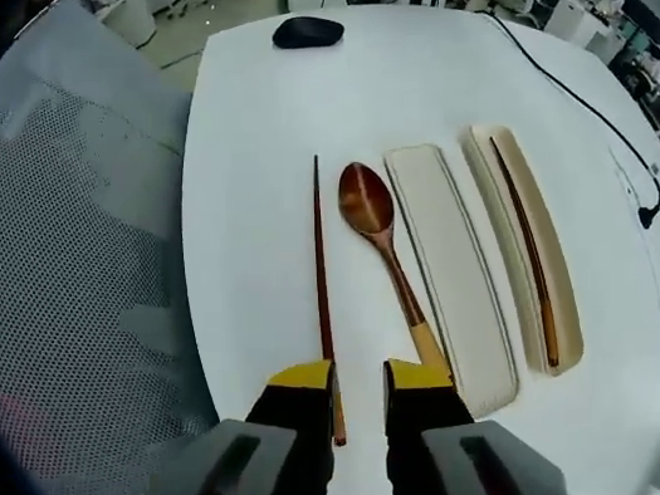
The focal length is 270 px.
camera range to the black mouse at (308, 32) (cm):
27.5
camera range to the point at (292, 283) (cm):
19.7
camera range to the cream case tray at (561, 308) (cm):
16.1
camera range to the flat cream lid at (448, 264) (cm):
19.4
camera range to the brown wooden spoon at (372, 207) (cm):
19.5
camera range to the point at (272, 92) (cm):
26.4
